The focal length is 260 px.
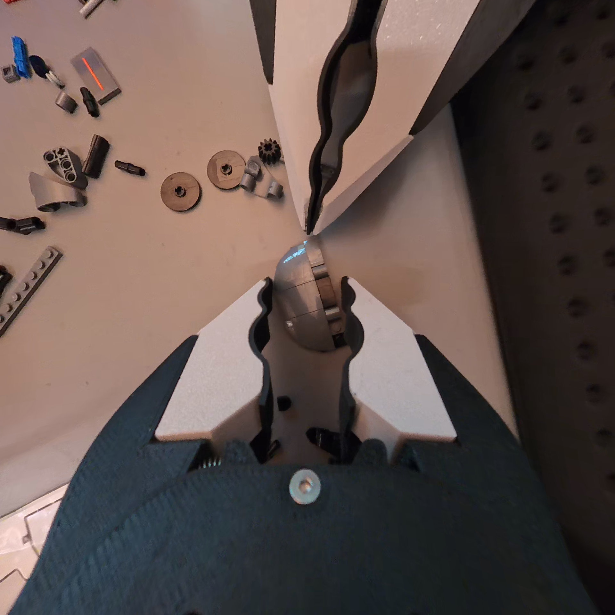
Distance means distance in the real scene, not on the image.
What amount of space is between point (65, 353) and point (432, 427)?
201 millimetres

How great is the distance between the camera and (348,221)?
6.14 inches

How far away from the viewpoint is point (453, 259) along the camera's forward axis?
0.154 m

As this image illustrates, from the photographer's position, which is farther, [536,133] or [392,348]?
[536,133]

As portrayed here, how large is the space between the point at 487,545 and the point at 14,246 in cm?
25.3

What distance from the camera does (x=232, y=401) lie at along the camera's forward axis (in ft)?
0.228

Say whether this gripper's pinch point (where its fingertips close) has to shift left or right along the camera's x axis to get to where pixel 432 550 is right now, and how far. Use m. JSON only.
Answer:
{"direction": "right", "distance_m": 0.020}

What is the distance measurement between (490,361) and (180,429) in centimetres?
16.4

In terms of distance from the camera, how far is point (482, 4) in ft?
0.243

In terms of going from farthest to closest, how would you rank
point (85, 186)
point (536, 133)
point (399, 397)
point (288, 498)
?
point (85, 186) → point (536, 133) → point (399, 397) → point (288, 498)

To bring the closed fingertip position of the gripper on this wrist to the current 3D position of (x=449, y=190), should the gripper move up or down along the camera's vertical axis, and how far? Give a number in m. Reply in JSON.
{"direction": "up", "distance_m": 0.055}

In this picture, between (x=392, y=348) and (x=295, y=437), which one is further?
(x=295, y=437)

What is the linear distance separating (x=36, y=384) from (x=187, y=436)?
165 millimetres

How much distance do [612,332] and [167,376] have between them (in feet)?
0.663

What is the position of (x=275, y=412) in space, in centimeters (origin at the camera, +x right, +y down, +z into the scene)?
(-1.9, 6.2, 15.3)

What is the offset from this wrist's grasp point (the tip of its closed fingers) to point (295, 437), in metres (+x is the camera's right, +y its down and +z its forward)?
(-0.007, 0.092, 0.000)

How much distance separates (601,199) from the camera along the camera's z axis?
0.132m

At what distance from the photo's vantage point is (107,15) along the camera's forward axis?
0.163 meters

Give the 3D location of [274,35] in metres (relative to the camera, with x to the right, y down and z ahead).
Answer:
(-0.012, -0.095, 0.090)

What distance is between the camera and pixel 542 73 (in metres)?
0.135

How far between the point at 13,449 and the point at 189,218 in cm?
17.4

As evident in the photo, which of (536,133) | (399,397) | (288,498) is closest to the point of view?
(288,498)

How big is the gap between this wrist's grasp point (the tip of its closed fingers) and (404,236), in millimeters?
64

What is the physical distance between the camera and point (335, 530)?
0.044m

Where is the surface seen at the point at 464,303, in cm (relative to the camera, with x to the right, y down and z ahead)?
(9.3, -0.2, 15.3)

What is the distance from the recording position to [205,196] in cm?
15.8

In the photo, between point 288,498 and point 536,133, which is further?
point 536,133
